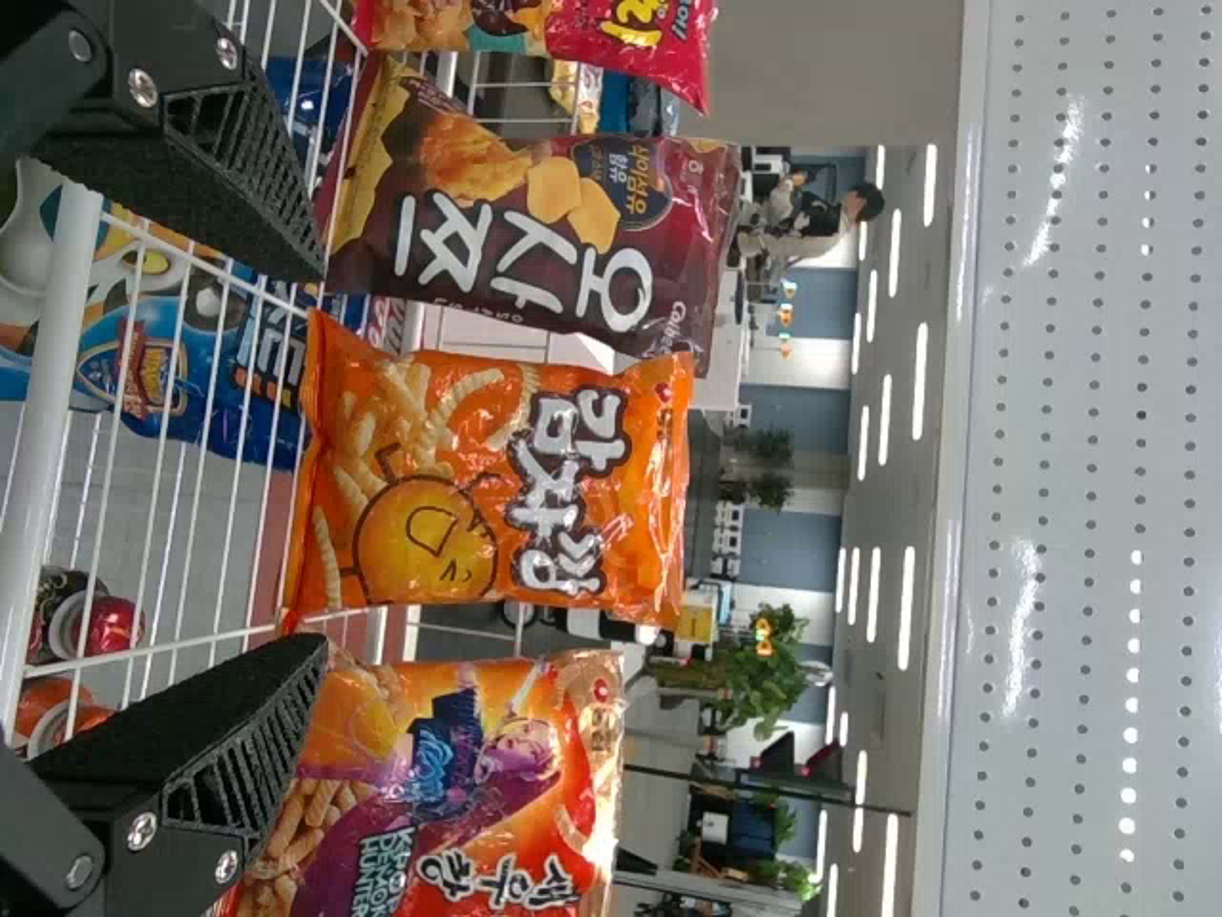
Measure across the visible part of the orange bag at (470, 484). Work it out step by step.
True span ≈ 22.2 cm
Edges: (303, 471), (683, 502)
Apparent span = √((683 - 303)² + (502 - 471)²) = 381 px
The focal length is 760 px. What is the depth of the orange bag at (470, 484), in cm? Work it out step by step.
Distance from the camera = focal length × true span / apparent span = 760 × 22.2 / 381 = 44.3 cm
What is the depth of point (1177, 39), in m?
0.43
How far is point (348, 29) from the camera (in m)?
0.40
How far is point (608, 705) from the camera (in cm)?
46.6
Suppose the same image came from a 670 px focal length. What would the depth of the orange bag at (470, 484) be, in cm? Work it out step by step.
Distance from the camera = focal length × true span / apparent span = 670 × 22.2 / 381 = 39.0 cm
